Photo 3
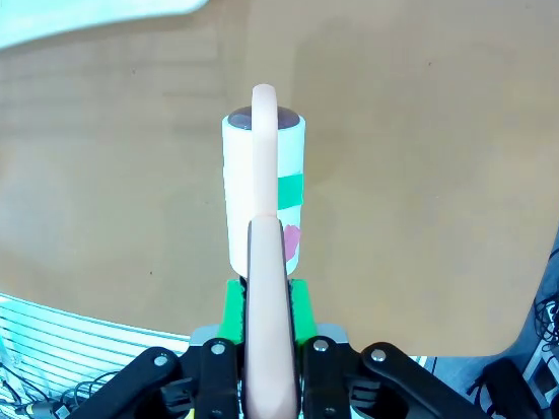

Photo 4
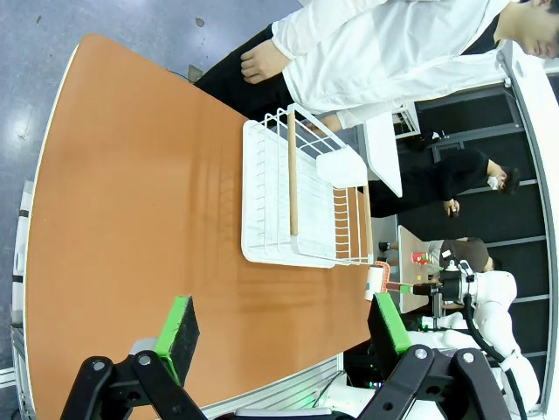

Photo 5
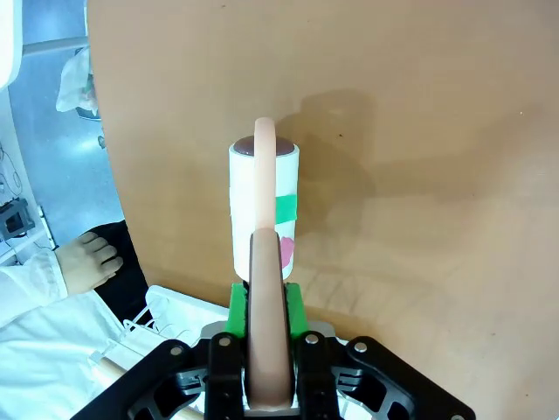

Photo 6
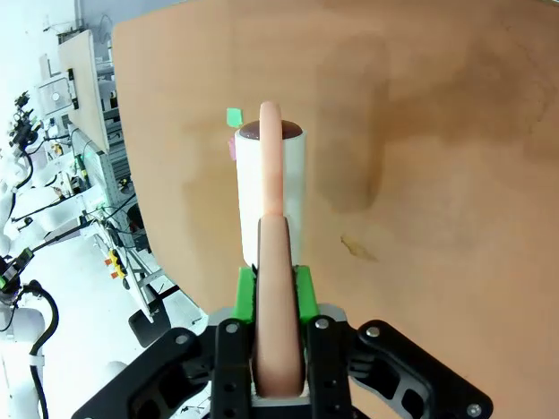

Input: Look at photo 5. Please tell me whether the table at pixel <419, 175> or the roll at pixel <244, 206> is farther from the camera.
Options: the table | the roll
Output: the table
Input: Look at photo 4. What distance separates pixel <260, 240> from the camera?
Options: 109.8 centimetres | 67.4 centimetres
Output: 67.4 centimetres
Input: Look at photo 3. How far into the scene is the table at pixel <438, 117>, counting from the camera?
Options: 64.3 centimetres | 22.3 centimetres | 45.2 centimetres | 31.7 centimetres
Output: 31.7 centimetres
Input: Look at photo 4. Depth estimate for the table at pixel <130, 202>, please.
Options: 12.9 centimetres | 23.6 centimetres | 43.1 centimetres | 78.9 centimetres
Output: 43.1 centimetres
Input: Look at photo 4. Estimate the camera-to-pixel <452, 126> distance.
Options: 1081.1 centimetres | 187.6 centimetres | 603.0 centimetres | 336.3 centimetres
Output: 336.3 centimetres
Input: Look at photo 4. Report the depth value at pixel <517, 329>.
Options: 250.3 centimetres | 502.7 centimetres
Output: 250.3 centimetres
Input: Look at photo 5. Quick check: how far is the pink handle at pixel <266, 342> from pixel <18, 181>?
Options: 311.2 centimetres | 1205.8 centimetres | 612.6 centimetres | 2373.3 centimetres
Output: 311.2 centimetres
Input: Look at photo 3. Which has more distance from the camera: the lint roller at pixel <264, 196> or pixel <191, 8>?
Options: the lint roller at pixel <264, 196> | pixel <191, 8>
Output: pixel <191, 8>
